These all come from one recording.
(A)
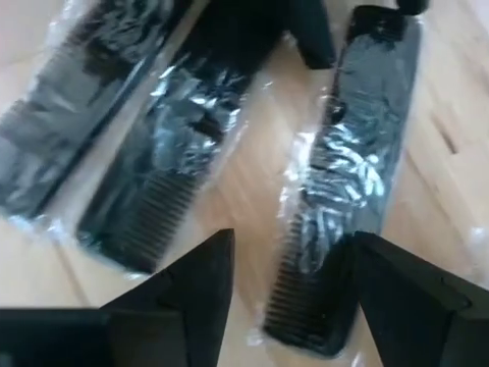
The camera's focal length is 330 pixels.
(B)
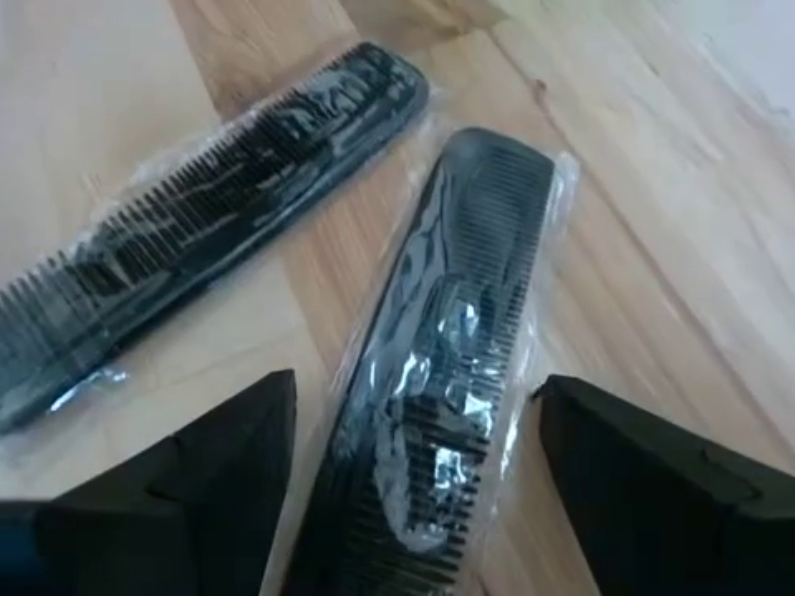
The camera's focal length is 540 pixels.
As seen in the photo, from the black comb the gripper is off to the right.
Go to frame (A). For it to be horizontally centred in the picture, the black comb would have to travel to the left.
